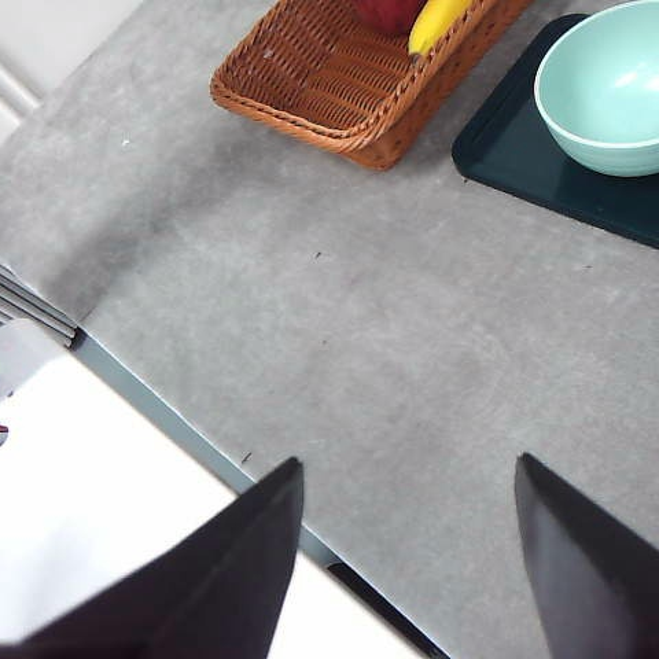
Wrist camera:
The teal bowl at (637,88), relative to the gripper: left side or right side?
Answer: right
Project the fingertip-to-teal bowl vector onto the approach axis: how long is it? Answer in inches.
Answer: 13.7 inches
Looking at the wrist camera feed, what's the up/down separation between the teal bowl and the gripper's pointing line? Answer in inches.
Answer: up 2.8 inches
